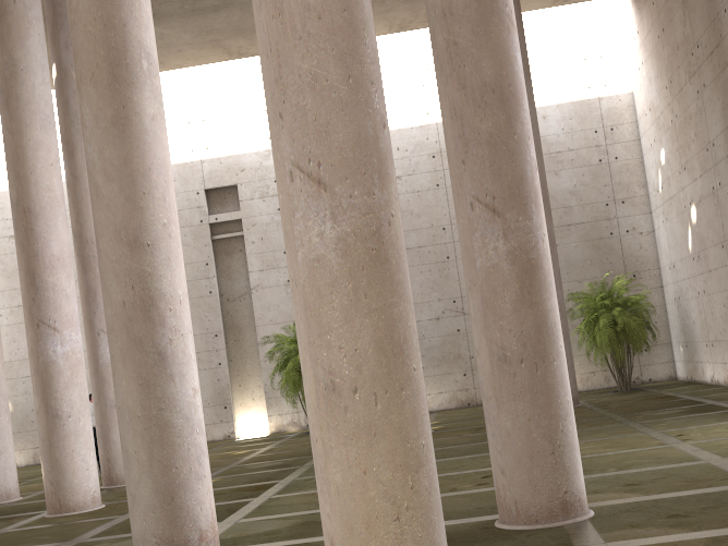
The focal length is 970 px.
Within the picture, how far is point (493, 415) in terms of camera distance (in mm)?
8456

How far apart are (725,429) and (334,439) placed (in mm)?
9094

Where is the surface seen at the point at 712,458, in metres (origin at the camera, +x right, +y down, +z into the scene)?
(3.96, 2.11, 10.84)

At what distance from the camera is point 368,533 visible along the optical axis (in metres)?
5.92

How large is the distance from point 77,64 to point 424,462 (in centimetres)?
550

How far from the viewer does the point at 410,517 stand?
596cm

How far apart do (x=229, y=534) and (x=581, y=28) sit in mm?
21539

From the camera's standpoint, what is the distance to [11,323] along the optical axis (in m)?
28.9

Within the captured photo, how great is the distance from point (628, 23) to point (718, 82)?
827cm

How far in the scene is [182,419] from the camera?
29.4 feet

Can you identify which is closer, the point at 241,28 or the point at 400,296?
the point at 400,296

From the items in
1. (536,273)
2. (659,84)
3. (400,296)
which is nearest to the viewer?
(400,296)

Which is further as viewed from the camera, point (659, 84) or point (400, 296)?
point (659, 84)

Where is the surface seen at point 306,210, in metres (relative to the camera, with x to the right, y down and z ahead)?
(-0.36, -0.39, 6.16)

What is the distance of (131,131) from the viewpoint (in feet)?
30.1

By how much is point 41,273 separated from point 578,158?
17.2 m

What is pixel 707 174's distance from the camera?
20950mm

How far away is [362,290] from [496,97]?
10.5ft

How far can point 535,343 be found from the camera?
27.3 feet

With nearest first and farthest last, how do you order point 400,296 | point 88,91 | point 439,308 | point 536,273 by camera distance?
point 400,296, point 536,273, point 88,91, point 439,308

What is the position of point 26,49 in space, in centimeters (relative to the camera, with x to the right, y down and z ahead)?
(-514, -340, 1500)

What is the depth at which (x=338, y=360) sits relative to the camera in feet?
19.8

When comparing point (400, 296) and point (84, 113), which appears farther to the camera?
point (84, 113)
